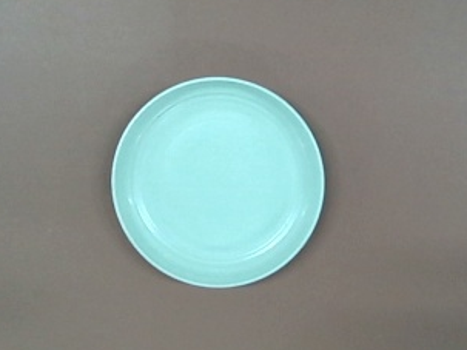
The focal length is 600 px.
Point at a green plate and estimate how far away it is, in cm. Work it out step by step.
Position in the image: (218, 165)
Edge pixels: (143, 107), (292, 257)
Apparent span = √((292 − 143)² + (257 − 107)²) = 211 px
True span ≈ 19.9 cm
Depth = focal length × true span / apparent span = 600 × 19.9 / 211 = 56.6 cm
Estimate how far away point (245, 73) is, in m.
0.57
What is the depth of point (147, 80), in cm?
57.2
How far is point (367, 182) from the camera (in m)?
0.58
